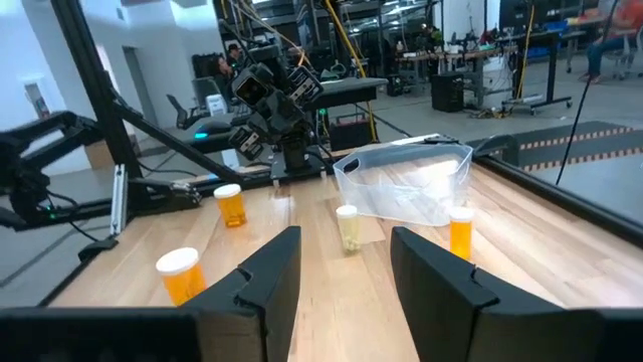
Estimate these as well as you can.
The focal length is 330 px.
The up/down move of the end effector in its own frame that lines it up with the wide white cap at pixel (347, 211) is 5.0 inches down.
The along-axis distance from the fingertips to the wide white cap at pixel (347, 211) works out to 11.2 inches.
